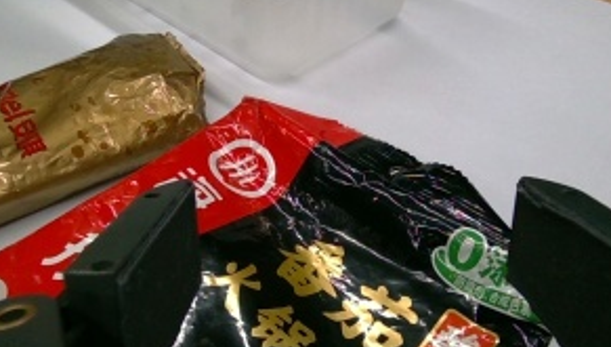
| the black sachet @ (364, 310) distance to camera | 5.5 in. |
| pixel (555, 194) or pixel (70, 171) in front | Pixel (555, 194). |
| lens-to-pixel (11, 99) distance | 7.7 in. |
| further back: pixel (603, 310) or pixel (477, 144) | Pixel (477, 144). |
